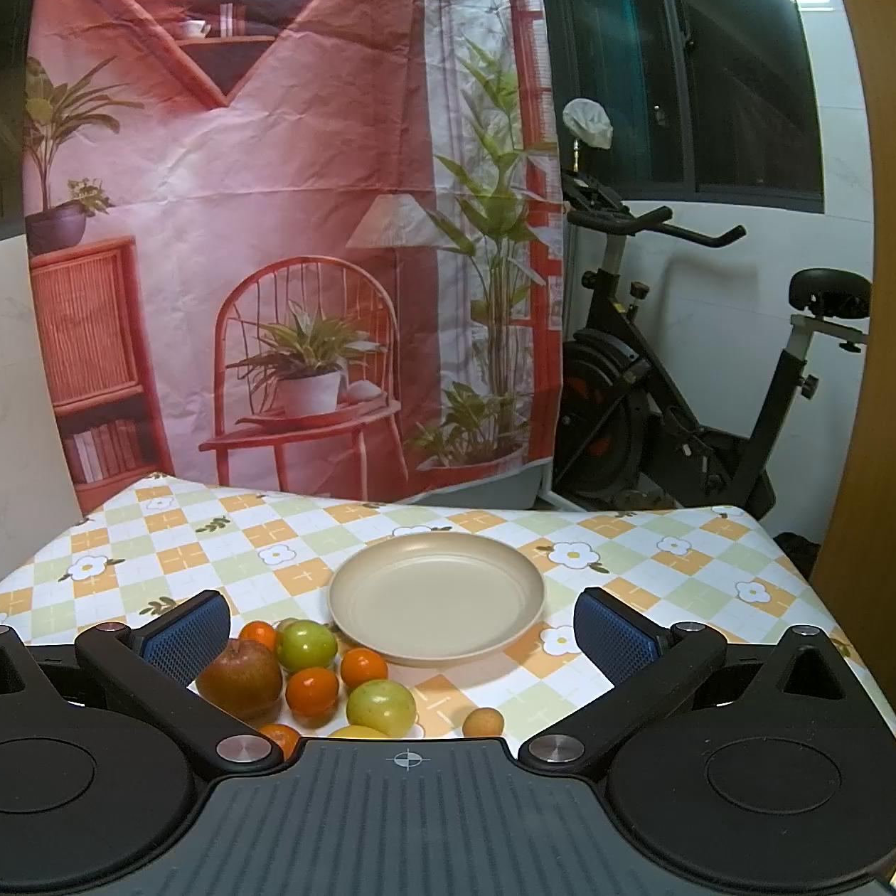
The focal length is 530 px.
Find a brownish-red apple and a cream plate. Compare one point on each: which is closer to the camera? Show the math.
Brownish-red apple: pixel (242, 680), depth ≈ 34.3 cm
Cream plate: pixel (437, 594), depth ≈ 49.6 cm
Comparison: 34.3 < 49.6
Closer to the camera: brownish-red apple
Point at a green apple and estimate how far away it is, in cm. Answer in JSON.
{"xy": [307, 646], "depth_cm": 39.0}
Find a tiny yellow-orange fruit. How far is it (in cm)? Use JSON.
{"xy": [483, 720], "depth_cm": 32.8}
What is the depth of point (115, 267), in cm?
82.3
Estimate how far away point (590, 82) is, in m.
1.559
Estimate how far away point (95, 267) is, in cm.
80.4
